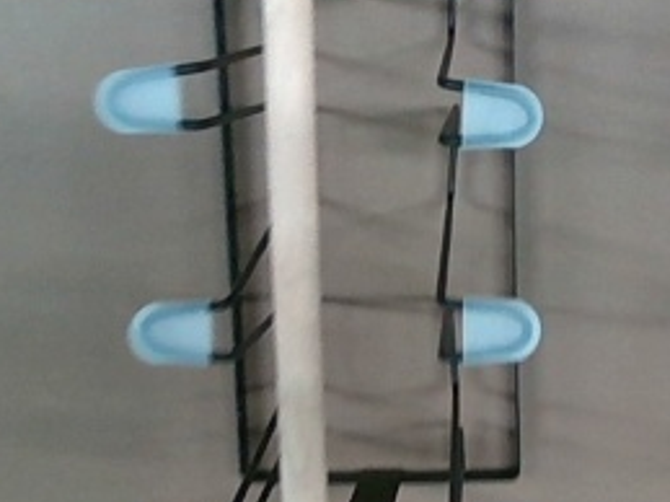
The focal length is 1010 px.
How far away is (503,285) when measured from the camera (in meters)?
0.460

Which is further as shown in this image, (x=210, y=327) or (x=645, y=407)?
(x=645, y=407)

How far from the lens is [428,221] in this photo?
18.13 inches

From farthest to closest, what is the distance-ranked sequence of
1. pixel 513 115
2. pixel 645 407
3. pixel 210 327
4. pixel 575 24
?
pixel 645 407 > pixel 575 24 > pixel 210 327 > pixel 513 115

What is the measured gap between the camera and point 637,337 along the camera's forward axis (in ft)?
1.490

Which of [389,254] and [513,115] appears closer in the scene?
[513,115]

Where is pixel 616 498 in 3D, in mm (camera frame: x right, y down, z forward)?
(135, 119, 471)

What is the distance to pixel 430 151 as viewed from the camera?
0.454 metres

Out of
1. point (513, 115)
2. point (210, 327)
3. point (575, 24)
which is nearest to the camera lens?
point (513, 115)

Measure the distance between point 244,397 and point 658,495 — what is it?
0.203 m

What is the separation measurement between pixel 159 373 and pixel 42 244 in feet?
0.265

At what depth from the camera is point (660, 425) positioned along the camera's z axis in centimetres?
46.0

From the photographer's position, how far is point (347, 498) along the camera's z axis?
49.1 centimetres

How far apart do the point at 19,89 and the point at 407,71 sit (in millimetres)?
177

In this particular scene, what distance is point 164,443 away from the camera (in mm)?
503

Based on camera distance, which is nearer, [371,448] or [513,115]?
[513,115]

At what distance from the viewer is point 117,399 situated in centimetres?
50.2

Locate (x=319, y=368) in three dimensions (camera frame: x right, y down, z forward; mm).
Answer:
(-4, 33, 291)

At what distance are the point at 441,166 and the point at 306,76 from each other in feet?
0.609

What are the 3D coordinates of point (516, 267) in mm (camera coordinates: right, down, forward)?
(84, 8, 456)

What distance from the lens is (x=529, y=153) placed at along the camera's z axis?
1.464 feet

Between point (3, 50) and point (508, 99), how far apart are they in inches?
10.71

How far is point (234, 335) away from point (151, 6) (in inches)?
6.08
